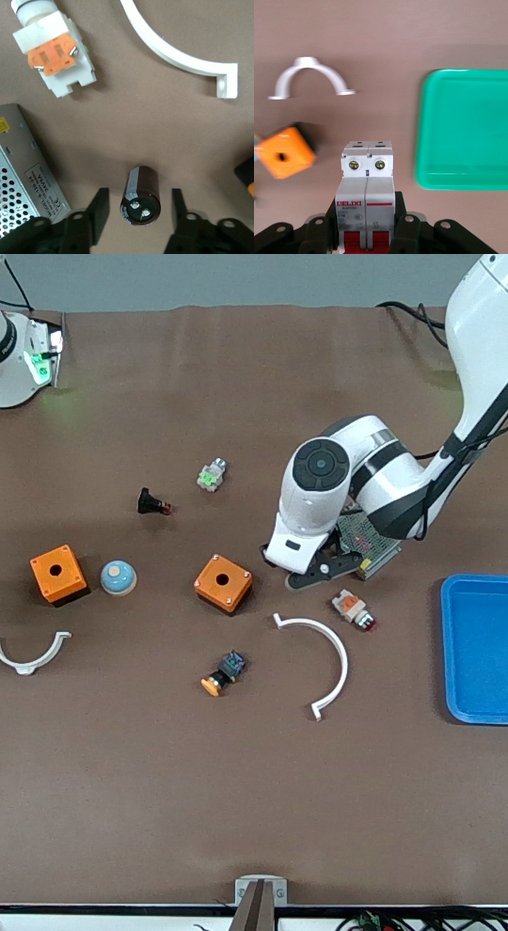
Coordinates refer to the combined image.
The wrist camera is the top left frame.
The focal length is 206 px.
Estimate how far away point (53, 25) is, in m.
0.134
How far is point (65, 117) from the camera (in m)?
0.177
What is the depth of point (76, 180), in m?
0.190
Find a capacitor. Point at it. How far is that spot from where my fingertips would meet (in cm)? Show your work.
Where the fingertips would meet: pixel (139, 206), depth ≈ 16.4 cm
Capacitor: pixel (140, 196), depth ≈ 14.3 cm
Ahead = object depth − fingertip depth = 14.3 − 16.4 = -2.1 cm
Right of the fingertips ≈ 0.2 cm
Down from the fingertips ≈ -1.6 cm
Total distance = √(ahead² + right² + down²) = √((-2.1)² + 0.2² + (-1.6)²) = 2.6 cm
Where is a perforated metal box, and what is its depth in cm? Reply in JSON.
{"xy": [13, 180], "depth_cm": 14.9}
